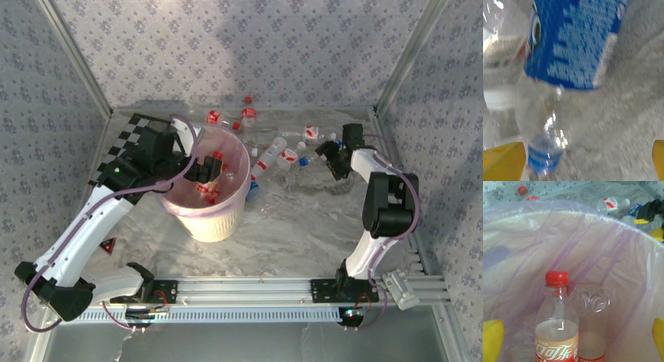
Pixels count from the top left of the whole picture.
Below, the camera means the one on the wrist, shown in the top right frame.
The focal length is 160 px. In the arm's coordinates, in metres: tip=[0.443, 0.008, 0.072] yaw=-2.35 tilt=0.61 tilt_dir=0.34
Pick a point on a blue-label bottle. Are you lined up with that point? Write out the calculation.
Blue-label bottle: pixel (574, 35)
Going straight down, the gripper lands at: (620, 119)
Gap right in the picture ≈ -0.005 m
Gap up in the picture ≈ 0.063 m
Picture right, in the arm's axes = (cos(yaw), sin(yaw)) = (cos(-2.35), sin(-2.35)) = (-0.703, -0.711)
Picture up, in the arm's axes = (-sin(yaw), cos(yaw)) = (0.711, -0.703)
Move = gap right * picture right + gap up * picture up = -0.005 * (-0.703, -0.711) + 0.063 * (0.711, -0.703) = (0.048, -0.041) m
Target = tip + move = (0.443, 0.008) + (0.048, -0.041) = (0.491, -0.033) m
Length of the move = sqrt(0.048^2 + (-0.041)^2) = 0.063 m
Lined up (within 0.02 m)? 0.063 >= 0.02, so no
